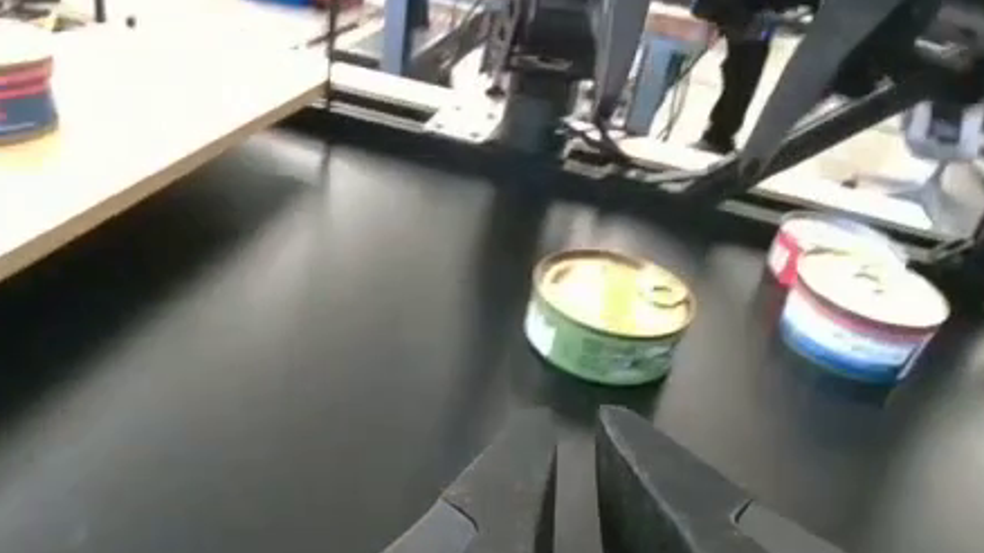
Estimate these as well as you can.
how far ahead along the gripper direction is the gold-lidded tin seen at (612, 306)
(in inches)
10.3 in
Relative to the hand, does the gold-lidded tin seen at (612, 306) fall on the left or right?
right
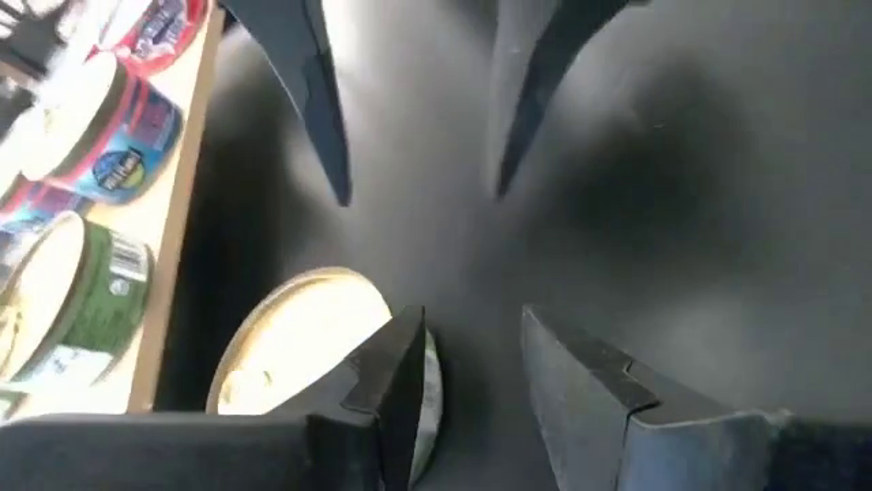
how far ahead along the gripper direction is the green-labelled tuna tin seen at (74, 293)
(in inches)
2.7 in
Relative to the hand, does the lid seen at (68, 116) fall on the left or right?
left
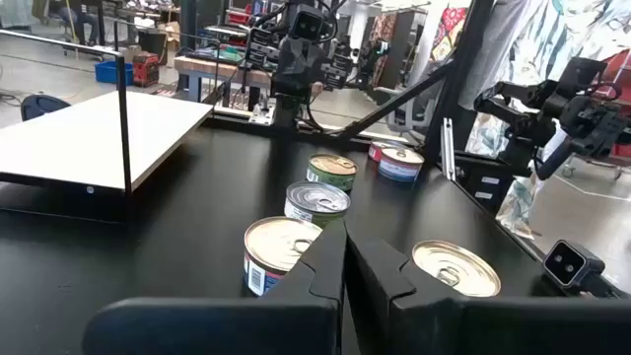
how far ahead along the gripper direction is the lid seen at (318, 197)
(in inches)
11.1 in
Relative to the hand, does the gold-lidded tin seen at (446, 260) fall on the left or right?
right
